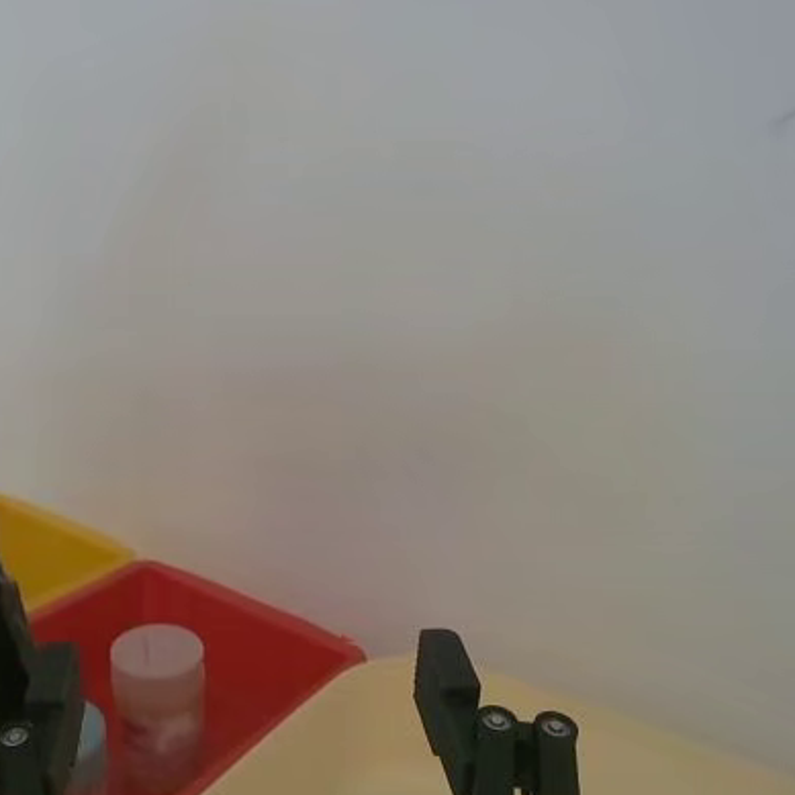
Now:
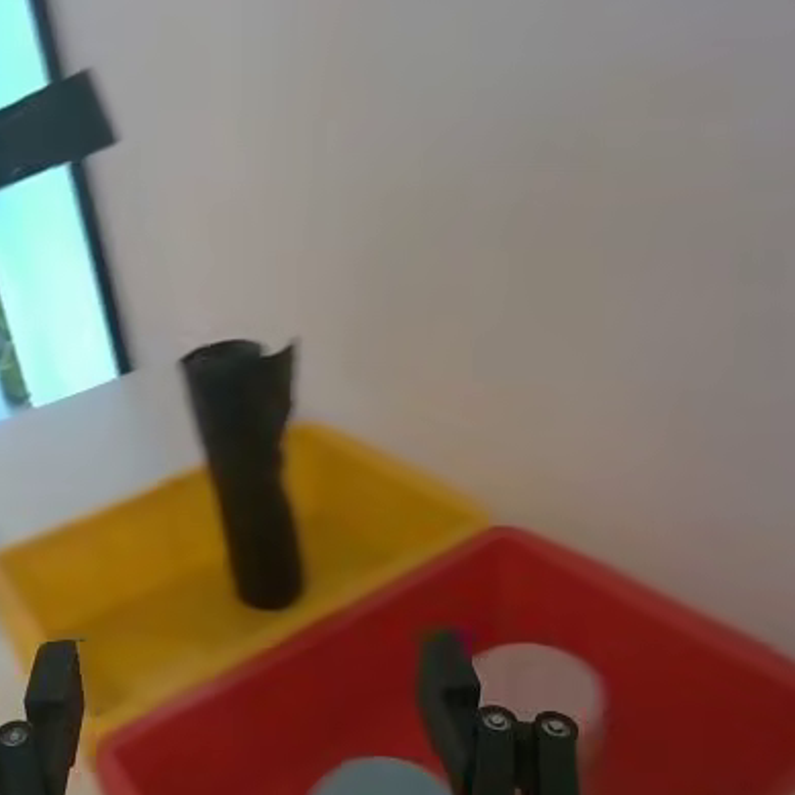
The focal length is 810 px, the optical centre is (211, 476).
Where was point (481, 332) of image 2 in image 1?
[129, 418]
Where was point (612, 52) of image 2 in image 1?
[208, 229]
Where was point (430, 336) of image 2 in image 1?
[91, 422]
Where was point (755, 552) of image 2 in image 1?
[309, 569]
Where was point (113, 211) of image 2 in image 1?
out of view
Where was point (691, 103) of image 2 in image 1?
[254, 267]
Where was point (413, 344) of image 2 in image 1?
[78, 429]
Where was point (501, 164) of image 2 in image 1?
[141, 295]
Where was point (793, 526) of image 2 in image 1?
[329, 547]
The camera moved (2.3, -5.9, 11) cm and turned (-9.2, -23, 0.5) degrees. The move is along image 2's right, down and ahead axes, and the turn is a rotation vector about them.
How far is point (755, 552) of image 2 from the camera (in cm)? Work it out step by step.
Match in image 1: (309, 569)
Lens distortion: small
Without the rotation = (309, 569) rotated by (9.2, 23, -0.5) degrees = (676, 438)
Shift in y = 438 − 552 = -114 px
Pixels from centre = 438 − 476 = -38 px
Depth = (focal length × move down − pixels from centre × move ahead) / shift = (810 × (-5.9) − (-38) × 11) / (-114) = (-4779 − (-418)) / (-114) = -4361 / (-114) = 38.3 cm
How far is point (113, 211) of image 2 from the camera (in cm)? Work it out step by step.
Match in image 1: out of view, so can't triangulate
Depth ≈ 92.4 cm
